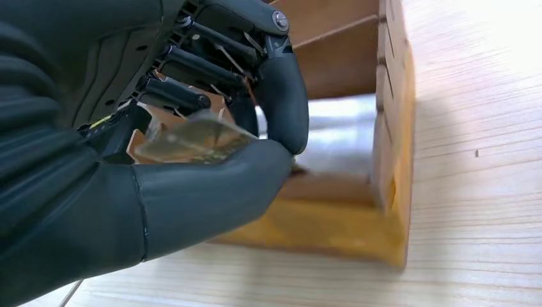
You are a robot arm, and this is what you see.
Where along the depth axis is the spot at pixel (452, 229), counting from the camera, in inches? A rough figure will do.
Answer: The distance between the lens and the spot at pixel (452, 229) is 6 inches.
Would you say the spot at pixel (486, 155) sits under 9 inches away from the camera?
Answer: Yes.
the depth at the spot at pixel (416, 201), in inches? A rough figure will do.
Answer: From where the picture was taken, the spot at pixel (416, 201) is about 7 inches away.
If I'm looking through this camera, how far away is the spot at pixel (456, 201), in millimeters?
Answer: The spot at pixel (456, 201) appears at a camera distance of 160 millimeters.
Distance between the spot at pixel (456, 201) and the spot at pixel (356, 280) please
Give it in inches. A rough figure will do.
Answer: Straight-line distance, the spot at pixel (456, 201) to the spot at pixel (356, 280): 3 inches.
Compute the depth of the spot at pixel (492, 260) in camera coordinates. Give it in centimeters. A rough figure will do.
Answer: In this image, the depth of the spot at pixel (492, 260) is roughly 13 centimeters.
